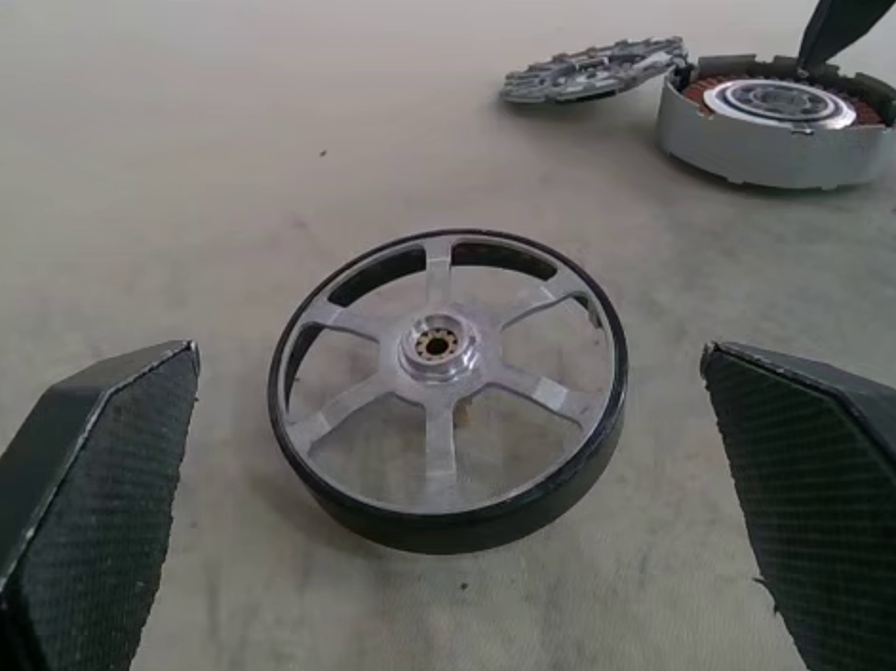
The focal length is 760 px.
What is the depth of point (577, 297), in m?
0.19
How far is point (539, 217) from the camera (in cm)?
29.0
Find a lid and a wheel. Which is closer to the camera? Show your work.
Lid: at (573, 82), depth ≈ 38.0 cm
Wheel: at (442, 348), depth ≈ 18.0 cm
Comparison: 18.0 < 38.0
Closer: wheel
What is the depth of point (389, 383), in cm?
17.4
